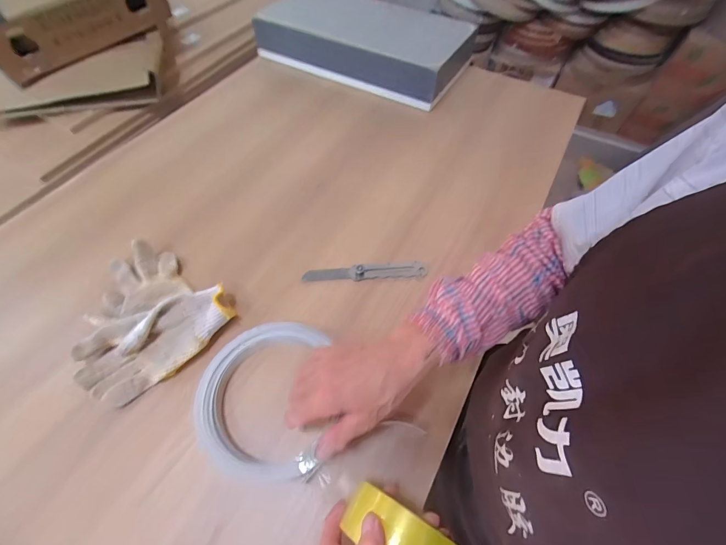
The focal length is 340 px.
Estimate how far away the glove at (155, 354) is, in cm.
45.4
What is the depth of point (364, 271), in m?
0.531
